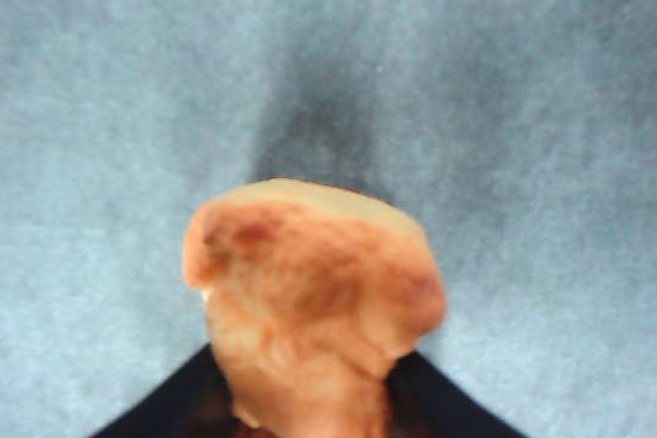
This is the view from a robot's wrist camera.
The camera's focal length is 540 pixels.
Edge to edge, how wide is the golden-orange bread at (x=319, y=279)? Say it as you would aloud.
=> four centimetres
